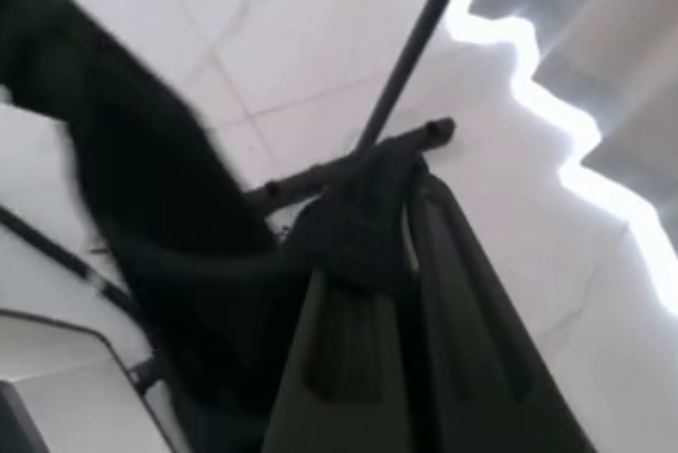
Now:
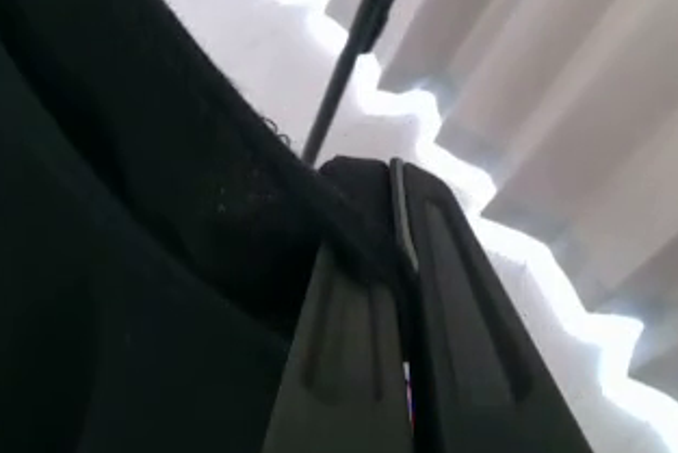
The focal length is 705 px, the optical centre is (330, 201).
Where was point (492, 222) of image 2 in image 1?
[593, 172]
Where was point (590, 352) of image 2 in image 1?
out of view
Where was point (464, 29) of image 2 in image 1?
out of view
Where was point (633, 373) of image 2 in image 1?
out of view
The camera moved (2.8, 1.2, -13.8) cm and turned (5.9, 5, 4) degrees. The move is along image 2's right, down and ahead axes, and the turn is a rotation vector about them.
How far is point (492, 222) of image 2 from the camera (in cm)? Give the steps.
In image 1: (593, 172)
Lens distortion: small
Corrected for the turn = (593, 172) rotated by (-5.9, -5, -4) degrees = (525, 229)
Disparity in x = 525 - 492 = 33 px
Pixels from centre = 525 - 330 = 195 px
Depth = (focal length · move right - pixels from centre · move ahead) / disparity = (705 · 2.8 - 195 · (-13.8)) / 33 = (1974 - (-2691)) / 33 = 4665 / 33 = 141.4 cm
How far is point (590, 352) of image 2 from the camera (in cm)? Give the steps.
In image 1: out of view, so can't triangulate
Depth ≈ 130.8 cm
